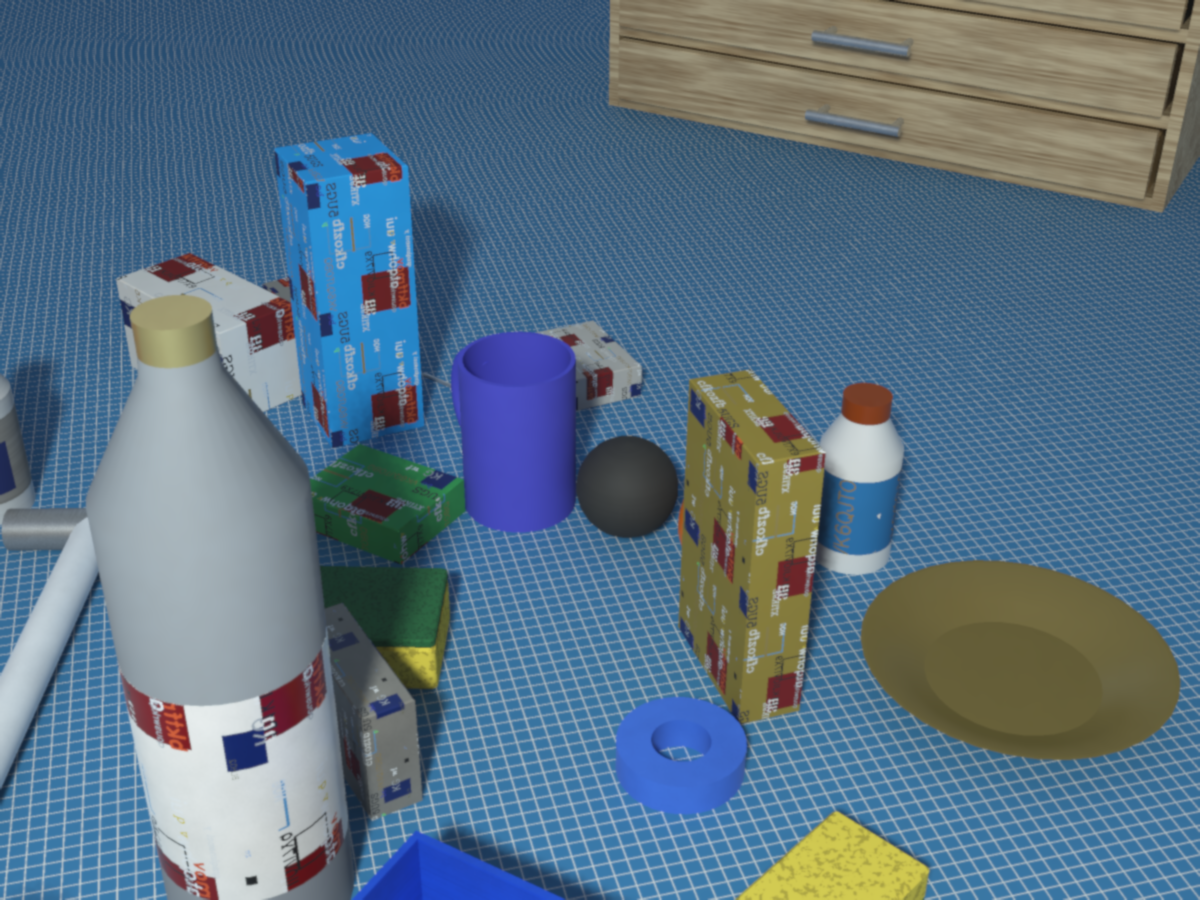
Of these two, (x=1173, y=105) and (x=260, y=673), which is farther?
(x=1173, y=105)

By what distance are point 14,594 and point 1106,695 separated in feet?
2.149

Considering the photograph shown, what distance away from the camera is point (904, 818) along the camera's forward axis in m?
0.766

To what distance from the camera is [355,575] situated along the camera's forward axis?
87.8 cm

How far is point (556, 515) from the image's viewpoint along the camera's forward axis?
0.987 meters

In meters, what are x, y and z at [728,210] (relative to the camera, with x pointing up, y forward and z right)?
(0.234, 1.453, 0.125)

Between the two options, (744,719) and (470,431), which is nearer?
(744,719)

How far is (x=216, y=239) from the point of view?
138.4 centimetres

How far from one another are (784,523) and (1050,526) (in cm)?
31.2

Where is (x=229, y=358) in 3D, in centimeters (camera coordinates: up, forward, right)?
(6.6, 107.0, -26.6)

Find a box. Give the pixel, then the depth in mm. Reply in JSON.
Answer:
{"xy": [748, 542], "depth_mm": 764}

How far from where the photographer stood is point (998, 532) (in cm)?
98.6

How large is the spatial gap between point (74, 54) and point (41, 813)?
4.429 ft

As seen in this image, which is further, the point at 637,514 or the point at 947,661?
the point at 637,514

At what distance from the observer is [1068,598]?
89.9 cm

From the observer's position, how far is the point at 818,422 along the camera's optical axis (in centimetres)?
110.7

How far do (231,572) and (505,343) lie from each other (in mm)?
438

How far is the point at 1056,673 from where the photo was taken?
858 millimetres
